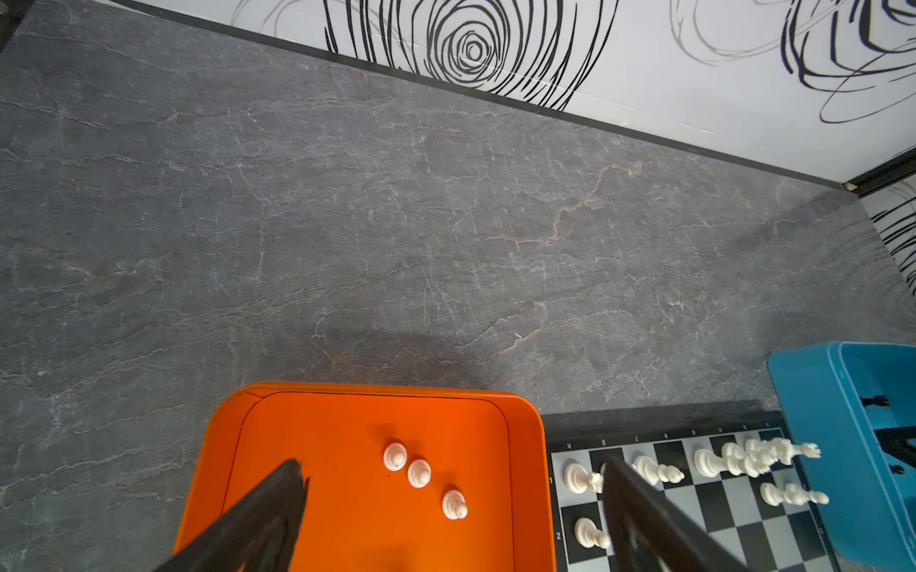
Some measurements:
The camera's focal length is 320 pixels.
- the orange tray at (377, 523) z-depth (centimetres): 20
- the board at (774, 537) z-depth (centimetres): 27
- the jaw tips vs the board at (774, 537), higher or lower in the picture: higher
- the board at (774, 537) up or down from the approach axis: down
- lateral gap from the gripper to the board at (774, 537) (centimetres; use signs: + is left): -27
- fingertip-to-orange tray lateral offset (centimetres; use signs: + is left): 5
